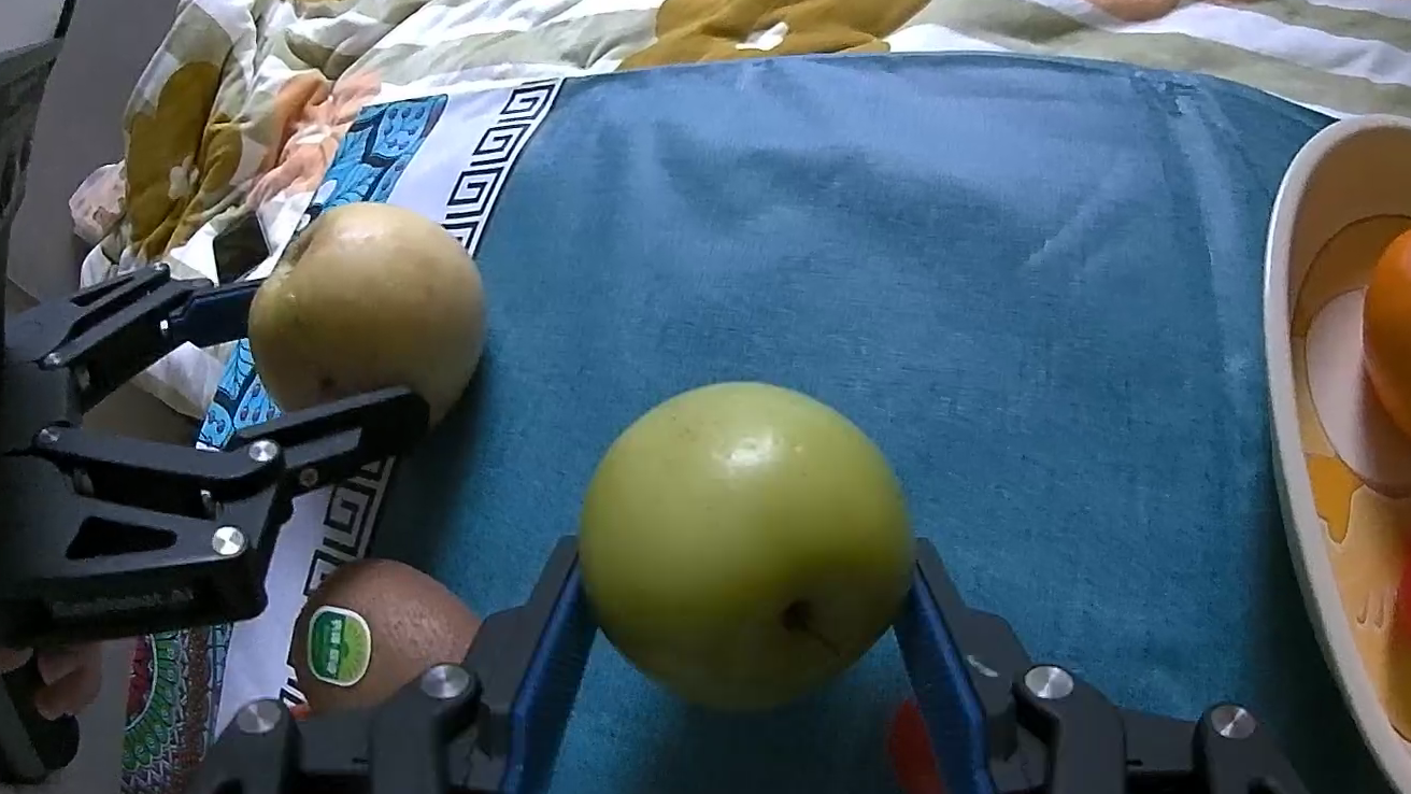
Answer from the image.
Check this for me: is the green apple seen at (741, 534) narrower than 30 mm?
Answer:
No.
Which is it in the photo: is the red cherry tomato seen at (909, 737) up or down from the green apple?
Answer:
Down.
